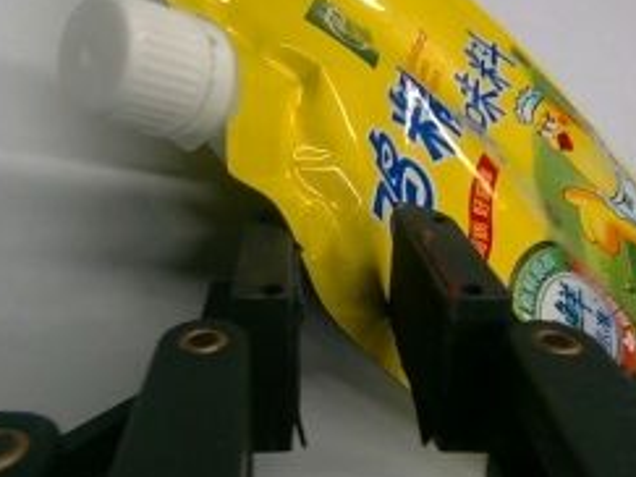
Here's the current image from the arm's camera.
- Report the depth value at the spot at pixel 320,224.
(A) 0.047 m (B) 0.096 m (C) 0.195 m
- (B) 0.096 m
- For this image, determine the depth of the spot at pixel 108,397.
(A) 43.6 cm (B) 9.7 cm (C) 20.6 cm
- (B) 9.7 cm
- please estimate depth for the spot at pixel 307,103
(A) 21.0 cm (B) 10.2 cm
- (B) 10.2 cm
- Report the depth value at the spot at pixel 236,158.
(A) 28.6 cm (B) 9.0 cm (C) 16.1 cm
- (B) 9.0 cm
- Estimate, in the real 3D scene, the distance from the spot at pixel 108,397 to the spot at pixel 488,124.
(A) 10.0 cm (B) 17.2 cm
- (A) 10.0 cm
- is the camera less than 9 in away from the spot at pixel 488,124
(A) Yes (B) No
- (A) Yes
